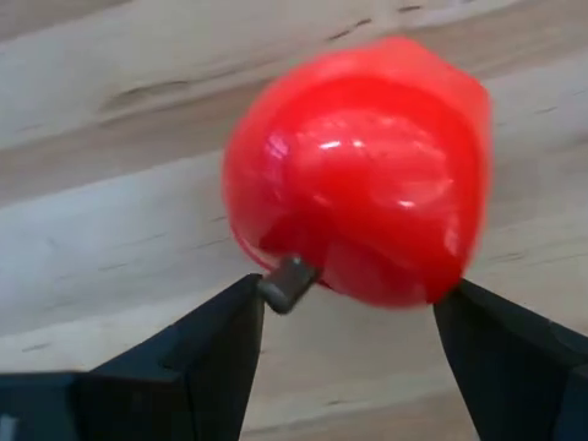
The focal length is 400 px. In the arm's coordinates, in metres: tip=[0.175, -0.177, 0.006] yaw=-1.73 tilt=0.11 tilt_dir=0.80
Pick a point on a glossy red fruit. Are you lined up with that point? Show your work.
Glossy red fruit: pixel (355, 158)
Going straight down, the gripper lands at: (354, 262)
Offset right in the picture ≈ -0.001 m
Offset up in the picture ≈ 0.039 m
Picture right, in the arm's axes = (cos(yaw), sin(yaw)) = (cos(-1.73), sin(-1.73)) = (-0.159, -0.987)
Picture up, in the arm's axes = (-sin(yaw), cos(yaw)) = (0.987, -0.159)
Move = offset right × picture right + offset up × picture up = -0.001 × (-0.159, -0.987) + 0.039 × (0.987, -0.159) = (0.039, -0.005) m
Target = tip + move = (0.175, -0.177) + (0.039, -0.005) = (0.214, -0.182) m
Distance to move = √(0.039² + (-0.005)²) = 0.039 m
Lined up (within 0.02 m)? 0.039 ≥ 0.02, so no
